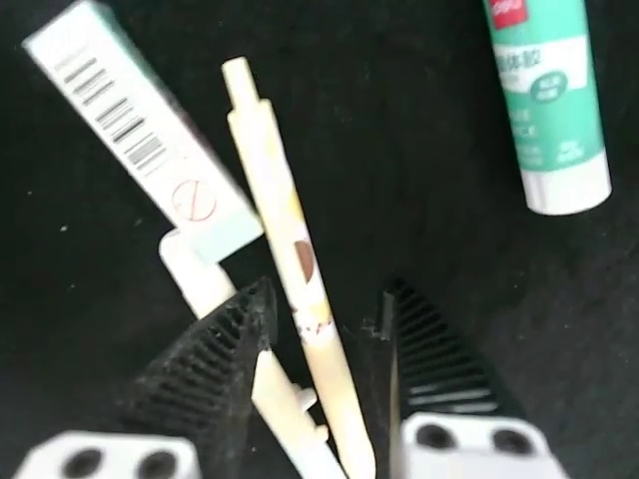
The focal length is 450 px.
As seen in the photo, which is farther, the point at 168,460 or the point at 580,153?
the point at 580,153

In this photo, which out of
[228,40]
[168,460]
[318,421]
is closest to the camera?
[168,460]

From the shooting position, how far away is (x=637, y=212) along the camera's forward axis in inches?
5.66

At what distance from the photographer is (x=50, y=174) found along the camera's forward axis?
0.383 feet

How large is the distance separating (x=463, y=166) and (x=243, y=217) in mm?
66

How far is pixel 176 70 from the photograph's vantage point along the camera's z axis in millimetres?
112

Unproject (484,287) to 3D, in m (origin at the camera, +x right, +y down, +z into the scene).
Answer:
(0.055, 0.018, 0.145)

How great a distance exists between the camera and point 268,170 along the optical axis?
110 millimetres

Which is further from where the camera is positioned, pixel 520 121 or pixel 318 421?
pixel 318 421

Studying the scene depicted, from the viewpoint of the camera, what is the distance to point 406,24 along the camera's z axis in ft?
0.379

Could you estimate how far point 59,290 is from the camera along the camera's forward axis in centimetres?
12.8

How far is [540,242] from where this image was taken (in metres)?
0.143

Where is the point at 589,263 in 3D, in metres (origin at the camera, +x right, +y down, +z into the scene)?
(0.090, 0.010, 0.148)

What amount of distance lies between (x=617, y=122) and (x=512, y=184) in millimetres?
35

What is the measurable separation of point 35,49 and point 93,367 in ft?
0.297

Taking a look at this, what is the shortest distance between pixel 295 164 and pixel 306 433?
8.6cm

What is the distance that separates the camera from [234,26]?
4.36 inches

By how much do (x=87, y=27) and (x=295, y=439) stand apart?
0.411 feet

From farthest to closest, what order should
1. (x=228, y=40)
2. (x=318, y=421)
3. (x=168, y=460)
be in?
(x=318, y=421), (x=228, y=40), (x=168, y=460)

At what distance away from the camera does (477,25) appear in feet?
0.388

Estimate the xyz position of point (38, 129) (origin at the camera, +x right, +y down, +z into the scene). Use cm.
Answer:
(-6.8, -2.6, 11.3)

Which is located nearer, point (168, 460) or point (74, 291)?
point (168, 460)

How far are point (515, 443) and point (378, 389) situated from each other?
0.081 meters
